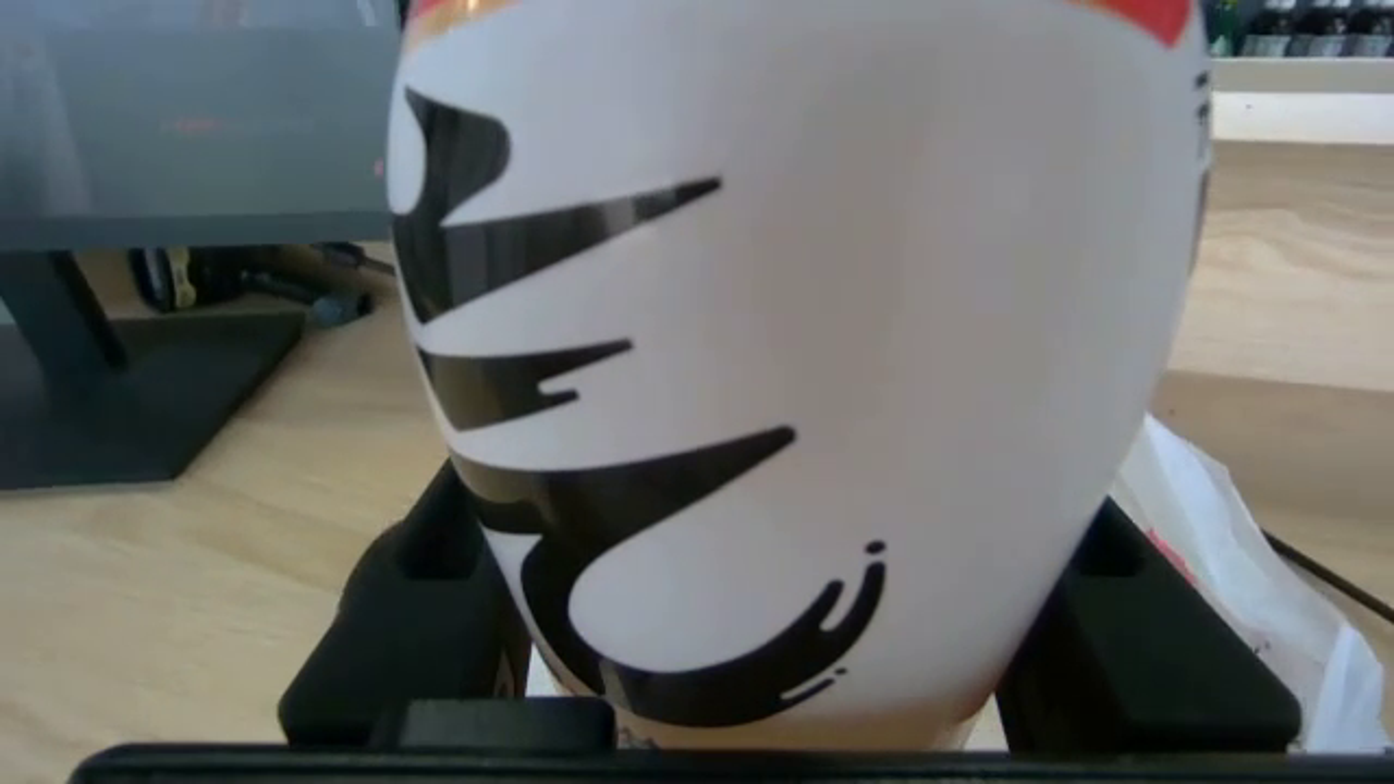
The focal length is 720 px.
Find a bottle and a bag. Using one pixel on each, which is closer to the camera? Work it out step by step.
Bottle: at (806, 327), depth ≈ 5.5 cm
Bag: at (1242, 569), depth ≈ 24.5 cm
Depths: 5.5 < 24.5
Closer: bottle
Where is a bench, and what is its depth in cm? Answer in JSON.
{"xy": [197, 589], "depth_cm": 32.0}
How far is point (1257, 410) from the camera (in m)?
0.440
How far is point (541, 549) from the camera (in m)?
0.071
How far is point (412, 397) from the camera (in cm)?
45.7
